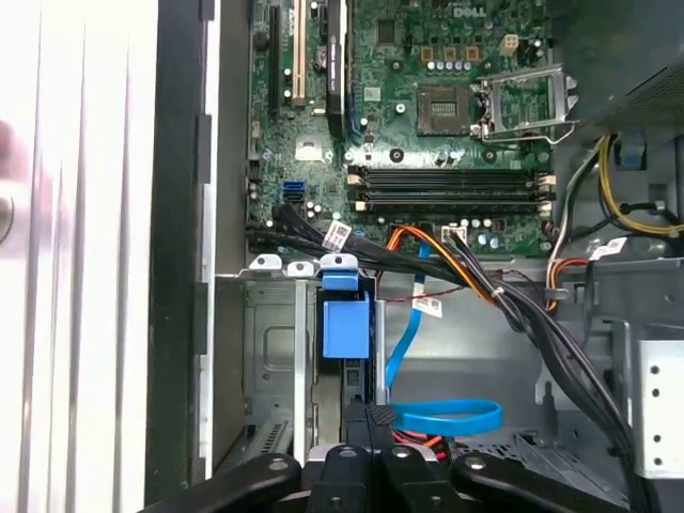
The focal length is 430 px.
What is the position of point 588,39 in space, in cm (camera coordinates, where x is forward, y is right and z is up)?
(30.0, 17.8, 15.9)

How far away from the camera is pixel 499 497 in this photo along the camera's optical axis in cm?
10.0

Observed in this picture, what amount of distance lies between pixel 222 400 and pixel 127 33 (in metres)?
0.330

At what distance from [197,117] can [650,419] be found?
24.2cm

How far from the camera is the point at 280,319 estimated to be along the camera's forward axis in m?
0.350

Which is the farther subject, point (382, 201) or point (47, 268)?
point (47, 268)

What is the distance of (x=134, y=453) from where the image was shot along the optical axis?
0.351m

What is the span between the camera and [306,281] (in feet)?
0.660

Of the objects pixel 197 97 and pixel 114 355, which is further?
pixel 114 355

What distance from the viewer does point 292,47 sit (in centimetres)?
34.6

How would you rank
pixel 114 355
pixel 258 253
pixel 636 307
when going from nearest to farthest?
pixel 636 307 < pixel 258 253 < pixel 114 355

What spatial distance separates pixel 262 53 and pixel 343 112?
119 millimetres

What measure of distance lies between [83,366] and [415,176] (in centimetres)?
31.8

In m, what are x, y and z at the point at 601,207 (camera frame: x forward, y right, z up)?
(0.315, 0.196, 0.040)

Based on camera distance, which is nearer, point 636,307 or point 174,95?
point 174,95

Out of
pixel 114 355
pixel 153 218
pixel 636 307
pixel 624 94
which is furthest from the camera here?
pixel 114 355

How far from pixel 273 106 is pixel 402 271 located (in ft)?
0.572

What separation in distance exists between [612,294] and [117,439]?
1.281 feet

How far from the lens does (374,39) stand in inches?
13.72

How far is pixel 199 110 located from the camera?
7.43 inches

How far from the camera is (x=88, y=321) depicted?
359 millimetres

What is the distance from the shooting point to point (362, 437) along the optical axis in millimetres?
134

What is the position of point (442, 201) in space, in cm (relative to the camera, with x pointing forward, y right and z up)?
(32.7, 8.0, 4.6)
